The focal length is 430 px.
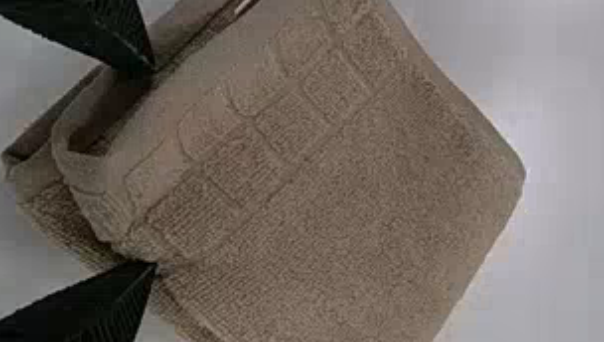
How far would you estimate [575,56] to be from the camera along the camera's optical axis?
0.34m

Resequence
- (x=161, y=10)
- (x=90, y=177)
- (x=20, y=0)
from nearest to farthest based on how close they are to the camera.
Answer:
(x=20, y=0)
(x=90, y=177)
(x=161, y=10)

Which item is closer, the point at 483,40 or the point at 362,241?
the point at 362,241

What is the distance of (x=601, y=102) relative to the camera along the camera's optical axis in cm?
35.1

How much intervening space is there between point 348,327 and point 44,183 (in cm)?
14.1

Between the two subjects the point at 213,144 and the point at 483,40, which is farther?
the point at 483,40

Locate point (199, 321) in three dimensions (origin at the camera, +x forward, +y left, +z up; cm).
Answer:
(17.7, 4.1, -6.1)

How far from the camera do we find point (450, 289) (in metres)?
0.22

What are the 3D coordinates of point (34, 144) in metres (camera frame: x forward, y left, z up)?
(0.169, 0.103, 0.010)

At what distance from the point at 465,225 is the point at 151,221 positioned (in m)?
0.16

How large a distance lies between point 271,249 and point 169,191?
1.96 inches

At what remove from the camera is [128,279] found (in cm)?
16.3

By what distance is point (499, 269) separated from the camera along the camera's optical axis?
0.946 feet

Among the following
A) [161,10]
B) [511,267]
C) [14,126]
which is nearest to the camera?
[14,126]

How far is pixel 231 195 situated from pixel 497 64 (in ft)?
0.73

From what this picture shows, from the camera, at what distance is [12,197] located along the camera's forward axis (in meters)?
0.18

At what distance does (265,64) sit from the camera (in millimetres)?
193

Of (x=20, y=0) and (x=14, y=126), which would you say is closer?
(x=20, y=0)

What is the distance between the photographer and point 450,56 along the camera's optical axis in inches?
11.20

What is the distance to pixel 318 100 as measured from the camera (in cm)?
20.6

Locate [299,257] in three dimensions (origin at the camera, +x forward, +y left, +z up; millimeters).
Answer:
(195, 1, -39)

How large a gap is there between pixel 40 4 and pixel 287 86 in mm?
102

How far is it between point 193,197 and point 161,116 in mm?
36
